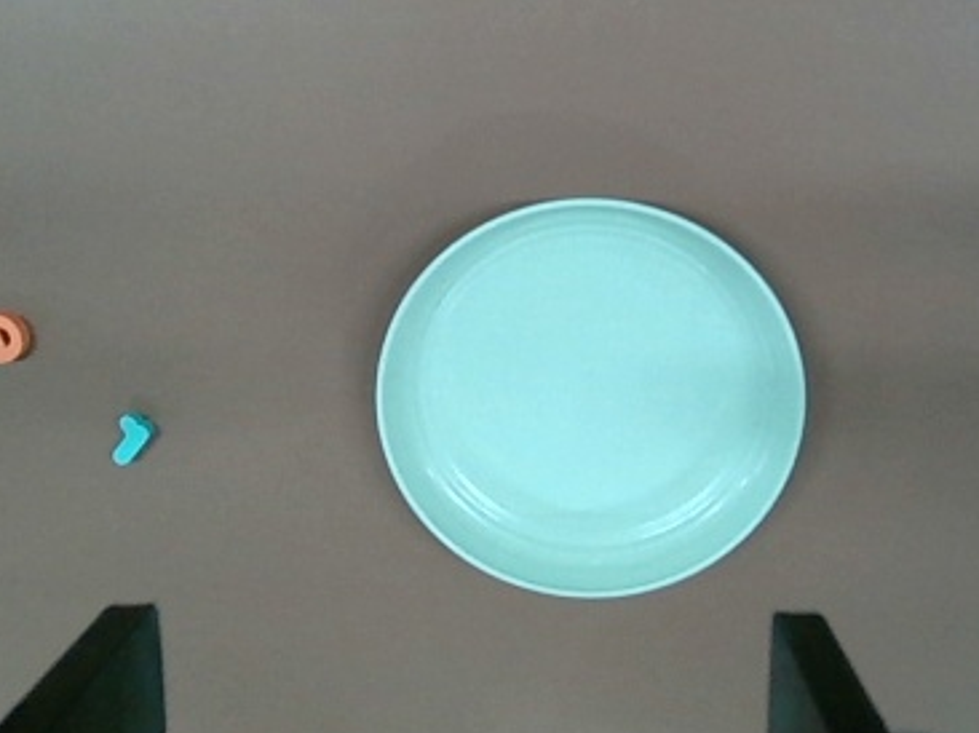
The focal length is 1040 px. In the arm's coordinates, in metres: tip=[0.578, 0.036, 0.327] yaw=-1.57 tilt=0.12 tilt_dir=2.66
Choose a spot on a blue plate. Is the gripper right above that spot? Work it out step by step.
Blue plate: pixel (595, 373)
Spot straight below the gripper: (552, 233)
Error right in the image ≈ 0.020 m
Error up in the image ≈ -0.070 m
Image right, in the arm's axes = (cos(yaw), sin(yaw)) = (cos(-1.57), sin(-1.57)) = (0.001, -1.000)
Image up, in the arm's axes = (-sin(yaw), cos(yaw)) = (1.000, 0.001)
Move = error right × image right + error up × image up = 0.020 × (0.001, -1.000) + (-0.070) × (1.000, 0.001) = (-0.070, -0.020) m
Target = tip + move = (0.578, 0.036) + (-0.070, -0.020) = (0.508, 0.016) m
Distance to move = √((-0.070)² + (-0.020)²) = 0.073 m
Lined up (within 0.02 m)? 0.073 ≥ 0.02, so no
